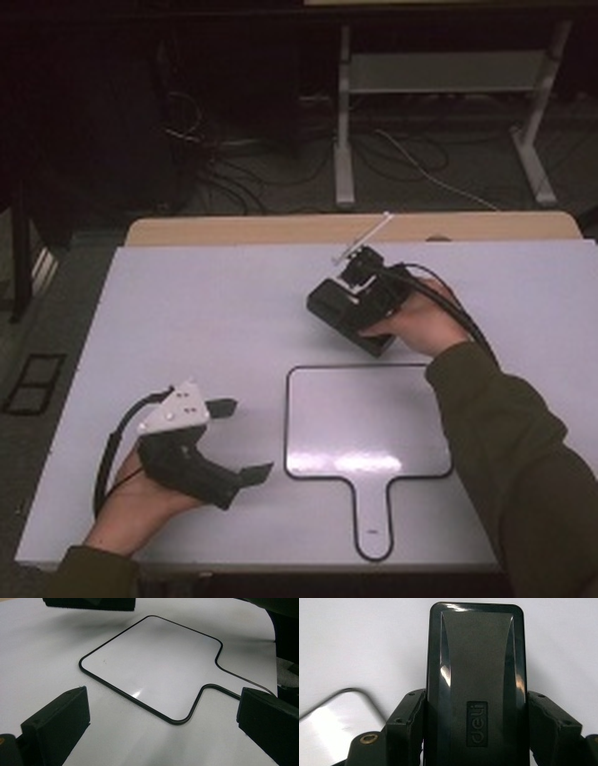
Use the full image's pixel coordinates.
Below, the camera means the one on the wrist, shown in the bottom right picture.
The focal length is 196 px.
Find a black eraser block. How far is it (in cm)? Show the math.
Location: (475, 702)
Edges: (427, 699), (525, 699)
Size in the image = 525 - 427 = 98 px
Real size ≈ 3.9 cm
Depth = focal length × real size / size in the image = 196 × 3.9 / 98 = 7.8 cm
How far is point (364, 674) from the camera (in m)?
0.172
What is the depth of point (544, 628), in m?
0.183
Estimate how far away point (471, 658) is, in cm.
7.9
